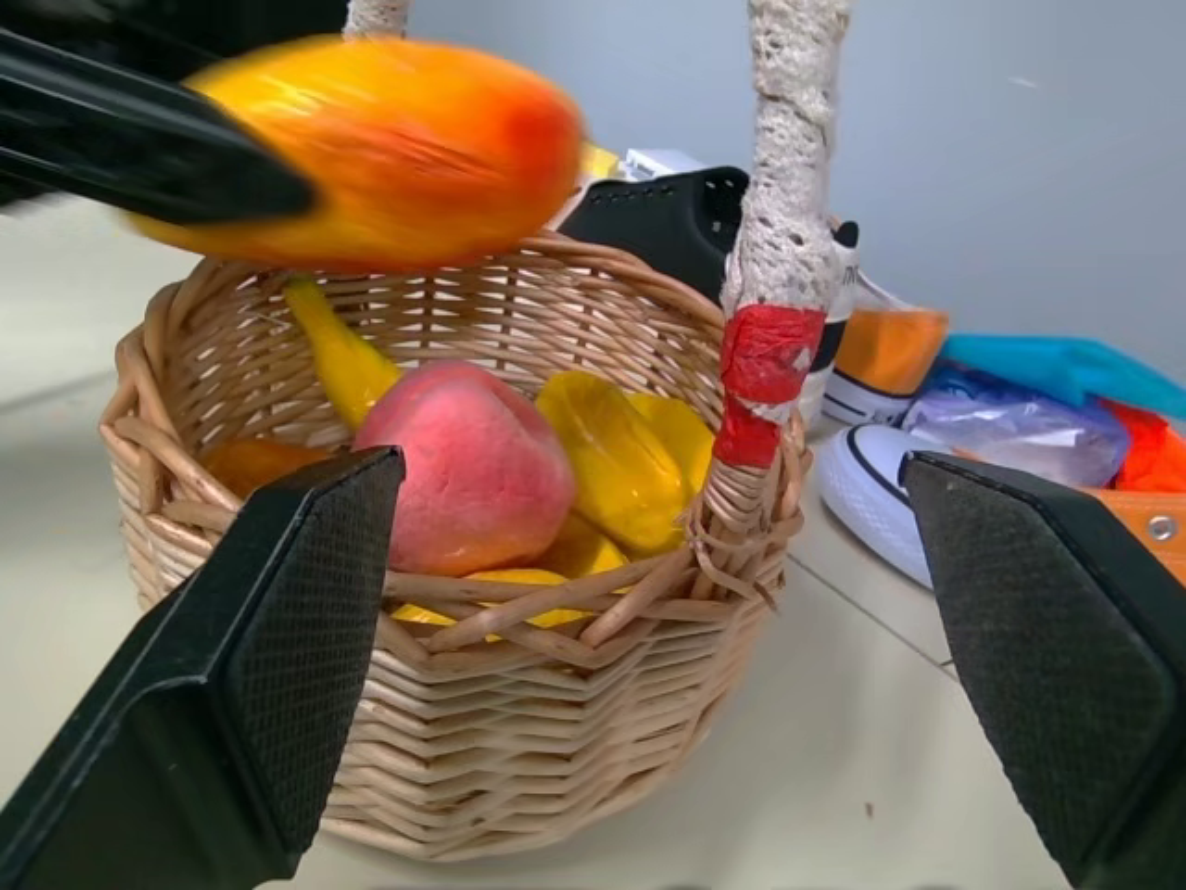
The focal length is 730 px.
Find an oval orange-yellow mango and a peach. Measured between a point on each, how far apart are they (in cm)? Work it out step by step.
Oval orange-yellow mango: at (438, 152), depth ≈ 15.7 cm
Peach: at (488, 495), depth ≈ 20.6 cm
Offset across the image ≈ 7.7 cm
Depth offset = 20.6 - 15.7 = 4.9 cm
Total distance = √(offset across the image² + depth offset²) = √(7.7² + 4.9²) = 9.1 cm
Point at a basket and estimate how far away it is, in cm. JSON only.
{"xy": [488, 750], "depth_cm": 16.2}
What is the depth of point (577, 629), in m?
0.14
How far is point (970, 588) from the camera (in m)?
0.09
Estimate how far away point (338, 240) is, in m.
0.16
